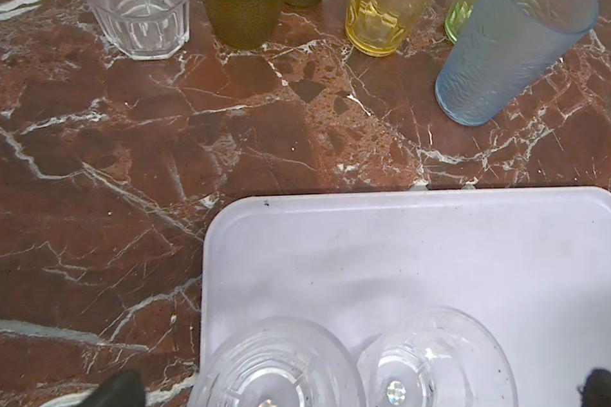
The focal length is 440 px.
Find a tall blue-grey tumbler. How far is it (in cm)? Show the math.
Location: (535, 11)
Edges: (470, 15), (553, 62)
Apparent size = √((553 - 470)² + (62 - 15)²) = 95 px
Real size ≈ 7.0 cm
Distance = focal length × real size / apparent size = 440 × 7.0 / 95 = 32.4 cm
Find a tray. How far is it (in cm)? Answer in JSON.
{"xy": [531, 257], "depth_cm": 37.9}
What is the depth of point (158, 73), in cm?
36.4
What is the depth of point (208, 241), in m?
0.303
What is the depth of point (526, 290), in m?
0.364
